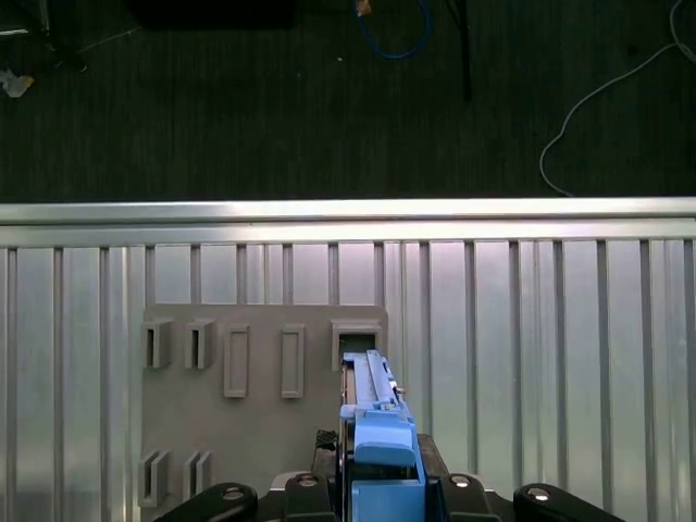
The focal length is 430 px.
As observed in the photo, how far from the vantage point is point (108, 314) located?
368mm

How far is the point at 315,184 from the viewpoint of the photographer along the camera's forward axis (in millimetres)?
1210

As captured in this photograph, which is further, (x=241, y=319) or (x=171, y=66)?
(x=171, y=66)

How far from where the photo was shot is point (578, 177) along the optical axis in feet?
4.012

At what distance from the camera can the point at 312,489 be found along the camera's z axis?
10.6cm

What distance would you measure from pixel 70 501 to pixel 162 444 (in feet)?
0.317

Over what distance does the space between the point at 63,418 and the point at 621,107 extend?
1474 millimetres

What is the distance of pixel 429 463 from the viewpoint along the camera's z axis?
0.412 ft

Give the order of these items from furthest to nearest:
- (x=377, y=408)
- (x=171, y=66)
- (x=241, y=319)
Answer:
(x=171, y=66), (x=241, y=319), (x=377, y=408)

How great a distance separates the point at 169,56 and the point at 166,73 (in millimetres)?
50

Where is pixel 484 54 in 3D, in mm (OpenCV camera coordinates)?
(388, -605, 1220)

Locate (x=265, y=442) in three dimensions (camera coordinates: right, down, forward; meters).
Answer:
(-0.069, 0.147, 0.359)

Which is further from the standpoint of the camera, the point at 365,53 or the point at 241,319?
the point at 365,53

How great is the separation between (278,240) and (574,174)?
3.714 ft

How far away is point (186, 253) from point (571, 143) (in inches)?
47.47

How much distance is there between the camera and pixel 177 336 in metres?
0.360

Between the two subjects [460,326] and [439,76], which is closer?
[460,326]

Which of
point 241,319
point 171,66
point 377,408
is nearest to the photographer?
point 377,408

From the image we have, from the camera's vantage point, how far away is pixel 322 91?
47.73 inches

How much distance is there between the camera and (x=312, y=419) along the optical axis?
360 mm

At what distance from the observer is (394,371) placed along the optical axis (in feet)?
1.223

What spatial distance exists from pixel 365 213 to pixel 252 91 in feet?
3.249

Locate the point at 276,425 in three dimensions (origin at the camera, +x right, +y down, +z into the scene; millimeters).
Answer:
(-60, 133, 359)
